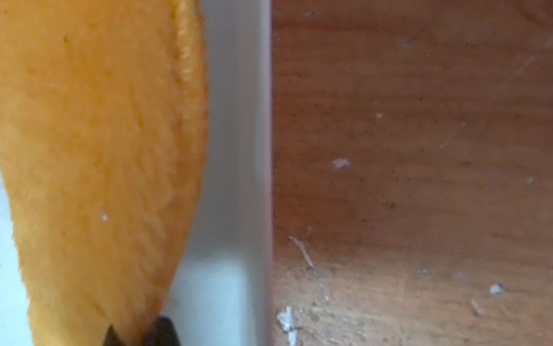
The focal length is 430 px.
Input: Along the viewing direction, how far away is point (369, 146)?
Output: 133 millimetres.
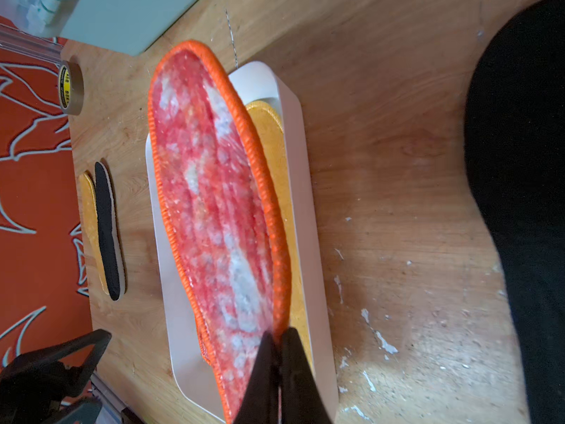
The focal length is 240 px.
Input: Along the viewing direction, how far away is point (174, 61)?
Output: 109 millimetres.
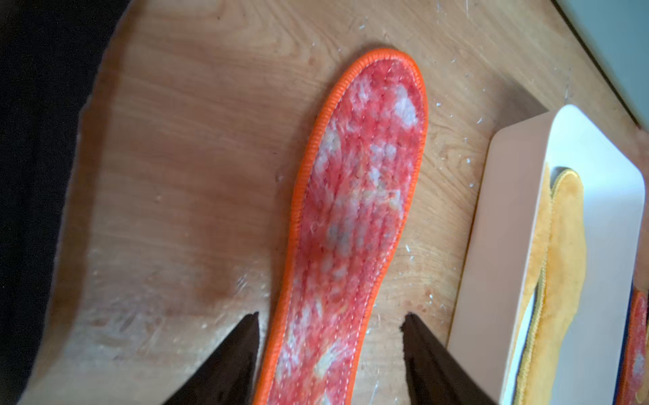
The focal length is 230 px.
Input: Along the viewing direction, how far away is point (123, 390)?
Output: 91 millimetres.
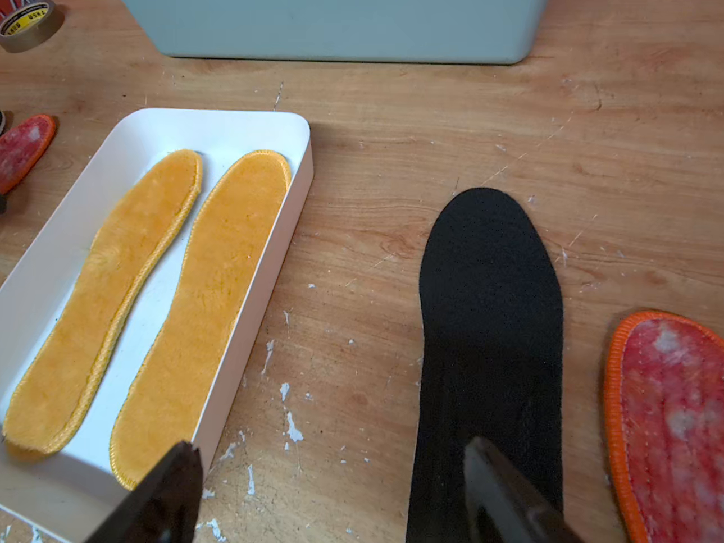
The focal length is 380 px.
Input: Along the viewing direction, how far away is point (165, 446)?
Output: 216 millimetres.
